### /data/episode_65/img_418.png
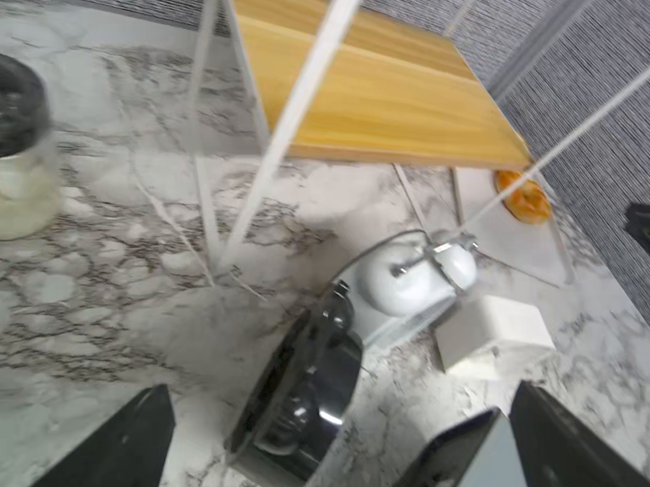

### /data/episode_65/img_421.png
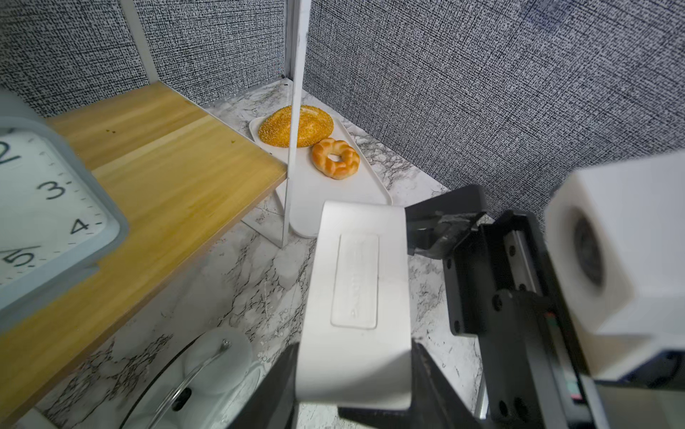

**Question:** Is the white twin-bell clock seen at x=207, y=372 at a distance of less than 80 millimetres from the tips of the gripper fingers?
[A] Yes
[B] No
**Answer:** B

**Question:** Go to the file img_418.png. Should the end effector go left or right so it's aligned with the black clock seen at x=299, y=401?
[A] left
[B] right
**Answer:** A

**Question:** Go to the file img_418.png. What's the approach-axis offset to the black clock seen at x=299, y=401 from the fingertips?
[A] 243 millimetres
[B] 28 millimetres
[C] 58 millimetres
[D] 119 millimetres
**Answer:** C

